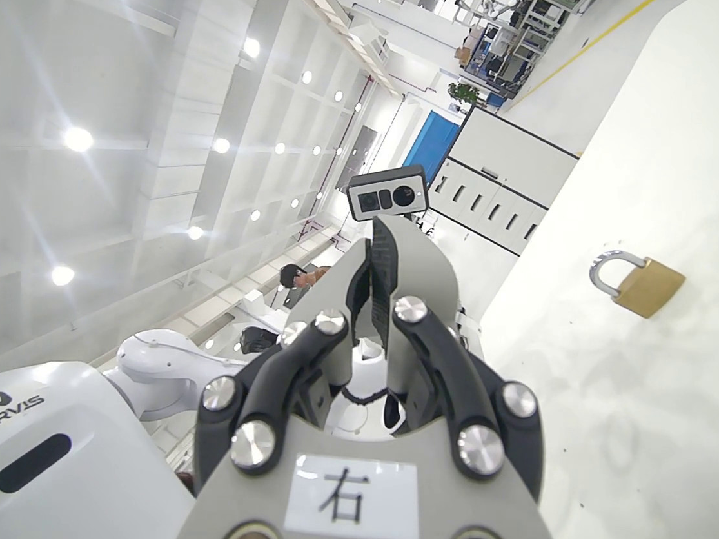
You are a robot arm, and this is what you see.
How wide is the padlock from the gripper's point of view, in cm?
Maybe 4.1 cm.
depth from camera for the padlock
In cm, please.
Somewhere near 23.2 cm.
